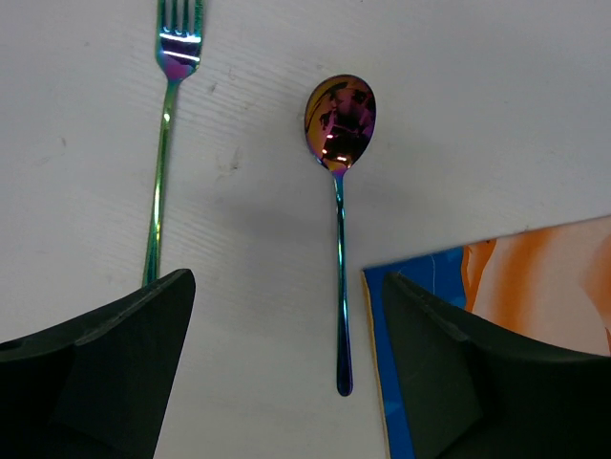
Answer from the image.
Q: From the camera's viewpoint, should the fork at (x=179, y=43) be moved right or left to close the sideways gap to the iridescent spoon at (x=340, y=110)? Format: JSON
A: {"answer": "right"}
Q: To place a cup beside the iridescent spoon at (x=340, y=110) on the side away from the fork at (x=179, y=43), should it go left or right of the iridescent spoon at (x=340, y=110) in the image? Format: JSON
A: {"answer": "right"}
